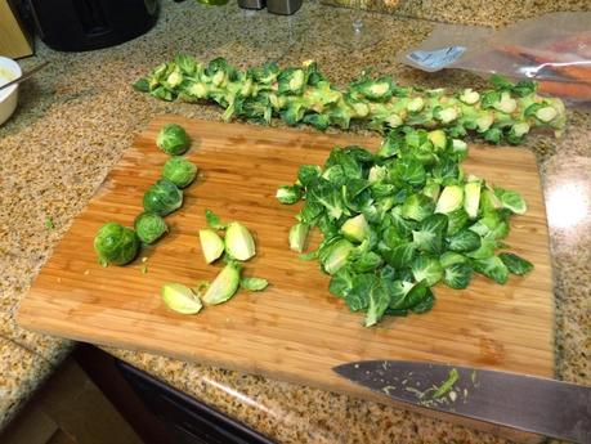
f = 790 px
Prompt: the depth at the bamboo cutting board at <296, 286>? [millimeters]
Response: 694

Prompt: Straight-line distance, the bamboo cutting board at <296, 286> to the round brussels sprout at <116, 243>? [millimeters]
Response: 166

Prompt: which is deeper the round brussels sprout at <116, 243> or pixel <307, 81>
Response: pixel <307, 81>

